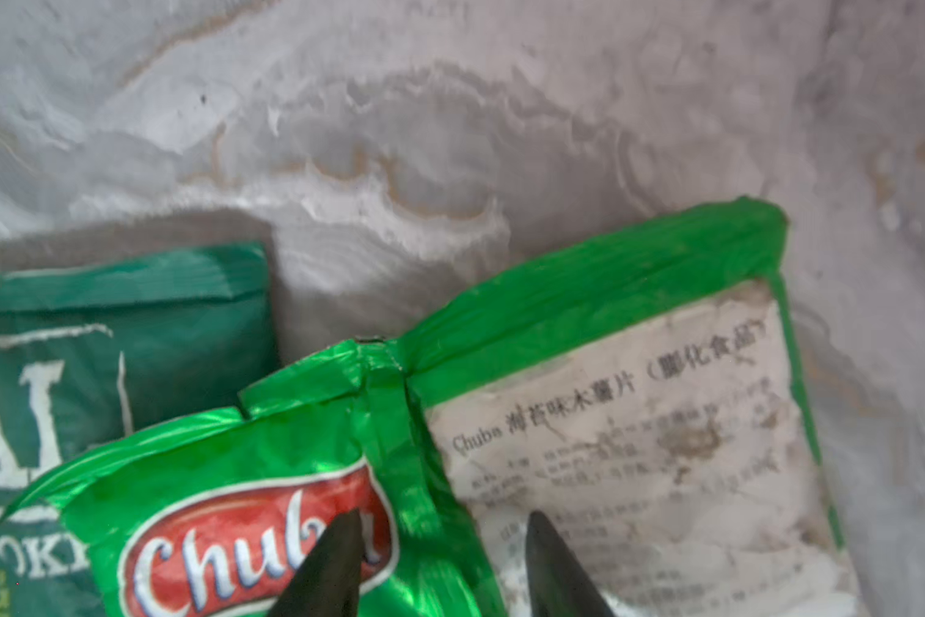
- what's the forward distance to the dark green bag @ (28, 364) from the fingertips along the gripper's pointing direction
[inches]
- 1.2 in.
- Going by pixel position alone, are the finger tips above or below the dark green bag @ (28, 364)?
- Below.
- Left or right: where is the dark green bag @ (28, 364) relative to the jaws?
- Left.
